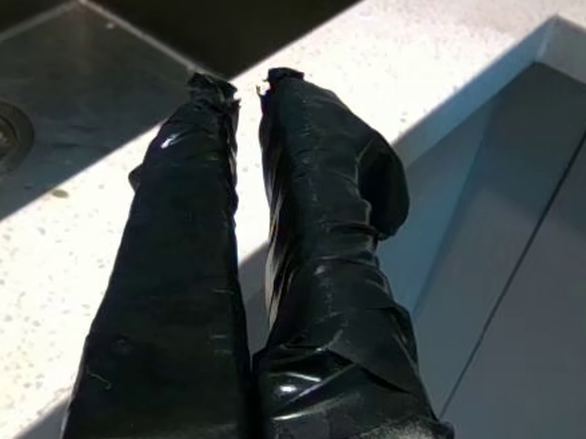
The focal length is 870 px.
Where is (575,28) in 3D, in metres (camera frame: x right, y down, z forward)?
(0.186, -0.129, 0.619)

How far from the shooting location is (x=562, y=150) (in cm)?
69.1

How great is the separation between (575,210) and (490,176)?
0.072 metres

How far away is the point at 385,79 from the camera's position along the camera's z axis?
53.2 centimetres

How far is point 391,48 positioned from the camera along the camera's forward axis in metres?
0.557

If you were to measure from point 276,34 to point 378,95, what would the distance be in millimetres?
295

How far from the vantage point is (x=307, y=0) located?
29.76 inches

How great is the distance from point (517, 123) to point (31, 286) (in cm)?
44.2

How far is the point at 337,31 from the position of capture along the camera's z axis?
559 mm

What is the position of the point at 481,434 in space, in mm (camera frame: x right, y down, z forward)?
(184, 216, 927)

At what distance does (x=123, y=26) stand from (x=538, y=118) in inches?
17.36

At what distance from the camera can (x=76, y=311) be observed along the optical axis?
372 mm

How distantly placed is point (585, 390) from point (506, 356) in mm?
72

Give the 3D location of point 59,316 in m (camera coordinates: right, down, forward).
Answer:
(-0.101, 0.042, 0.368)

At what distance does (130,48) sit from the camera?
883 mm

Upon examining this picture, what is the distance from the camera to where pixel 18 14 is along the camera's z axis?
0.866 meters

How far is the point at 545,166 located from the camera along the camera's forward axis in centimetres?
70.8
